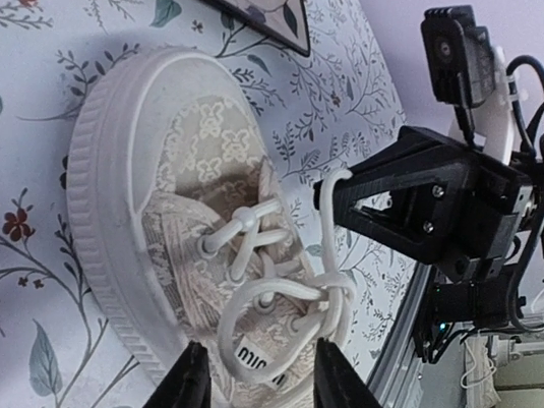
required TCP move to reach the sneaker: Left: 1.0 inches, up: 0.5 inches, forward: 1.4 inches.
